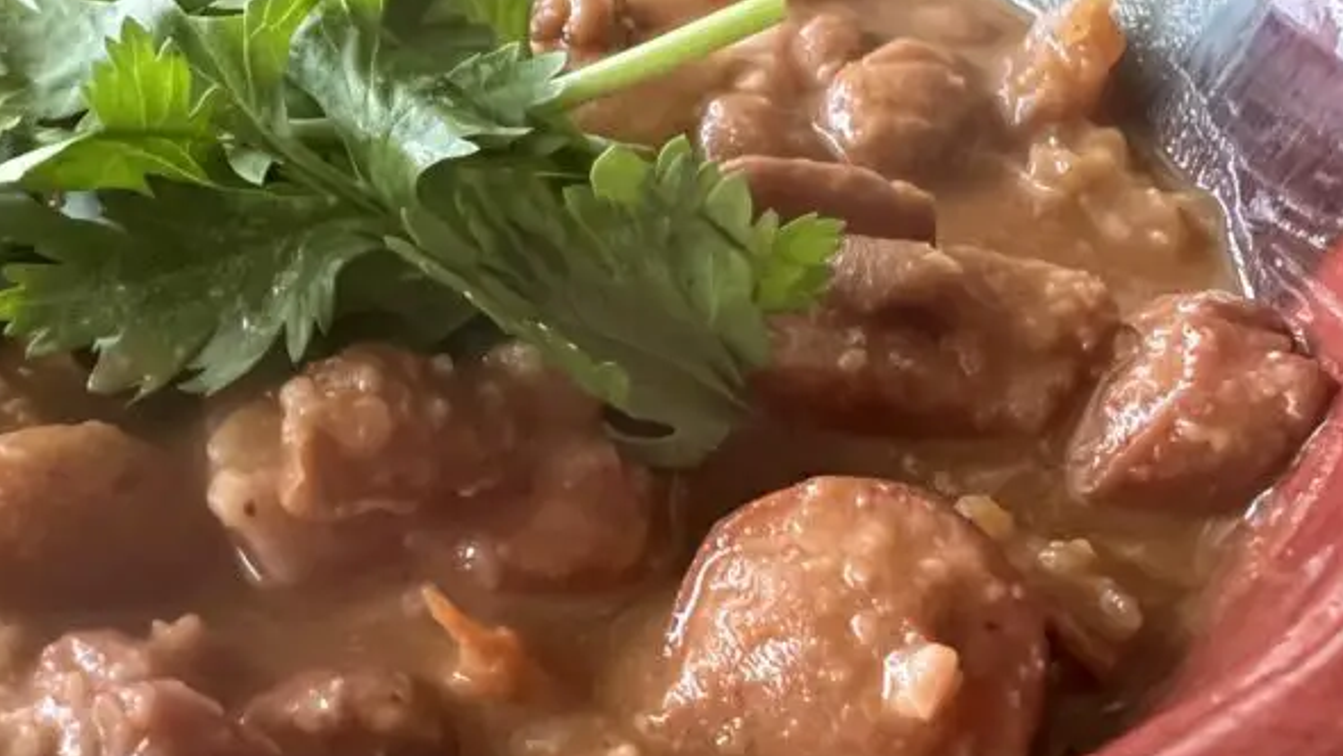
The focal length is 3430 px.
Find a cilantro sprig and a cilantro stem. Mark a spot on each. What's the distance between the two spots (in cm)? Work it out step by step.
Cilantro sprig: pixel (237, 112), depth ≈ 20.0 cm
Cilantro stem: pixel (672, 51), depth ≈ 21.0 cm
Offset across the image ≈ 2.6 cm
Depth offset = 21.0 - 20.0 = 1.0 cm
Total distance = sqrt(offset across the image^2 + depth offset^2) = sqrt(2.6^2 + 1.0^2) = 2.8 cm
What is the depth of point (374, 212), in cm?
20.2
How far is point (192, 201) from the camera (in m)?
0.20
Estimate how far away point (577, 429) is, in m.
0.21
